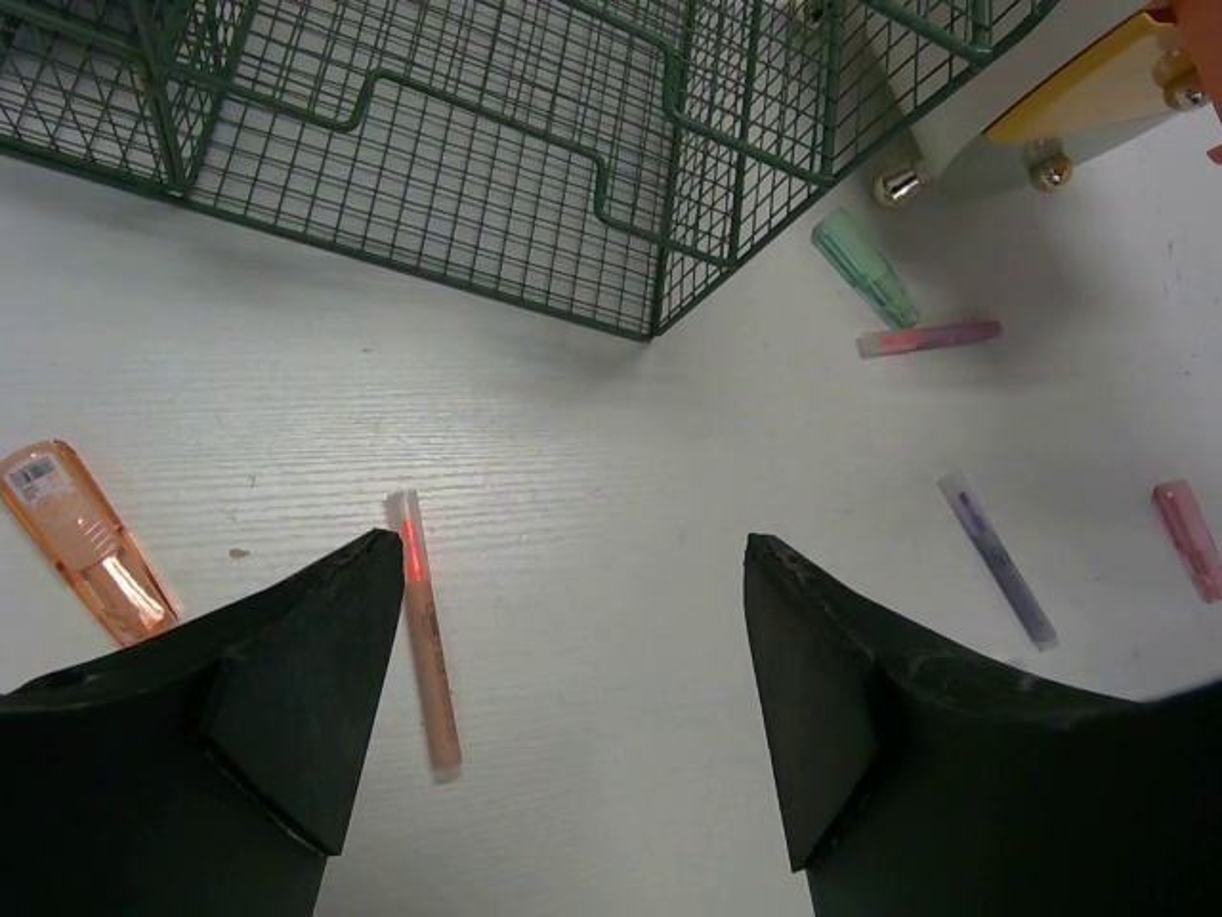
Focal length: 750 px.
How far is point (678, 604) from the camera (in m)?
0.363
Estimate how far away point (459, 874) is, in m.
0.300
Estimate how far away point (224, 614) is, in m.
0.098
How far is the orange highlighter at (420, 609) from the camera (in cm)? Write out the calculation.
True size ≈ 12.1 cm
Edges: (400, 491), (449, 779)
Size in pixels = √((449 − 400)² + (779 − 491)²) = 292 px
Depth = focal length × true size ÷ size in pixels = 750 × 12.1 ÷ 292 = 31.1 cm
